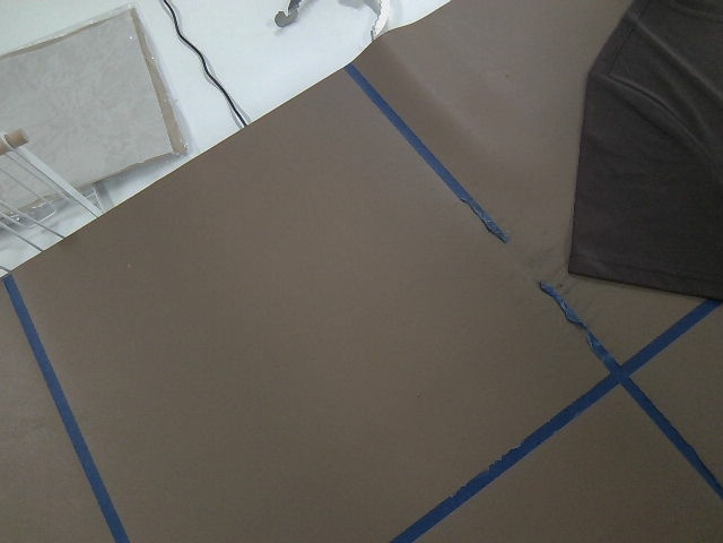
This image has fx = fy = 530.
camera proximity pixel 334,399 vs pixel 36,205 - pixel 334,399
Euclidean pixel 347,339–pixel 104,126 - 464 mm
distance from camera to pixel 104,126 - 682 mm
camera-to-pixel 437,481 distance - 413 mm
